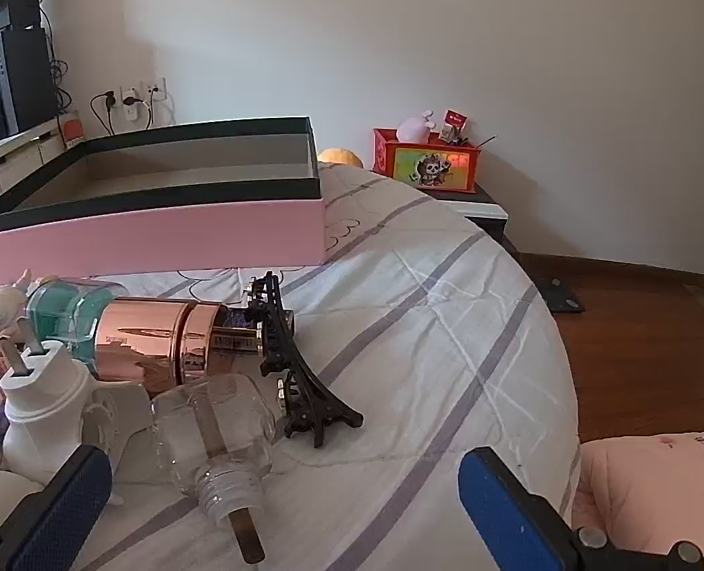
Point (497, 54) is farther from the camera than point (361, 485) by 47 in.
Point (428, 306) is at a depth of 9 in.
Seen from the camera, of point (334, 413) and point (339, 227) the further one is point (339, 227).
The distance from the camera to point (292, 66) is 51 in.
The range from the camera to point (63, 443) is 4 in.
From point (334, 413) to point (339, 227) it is 8 in.
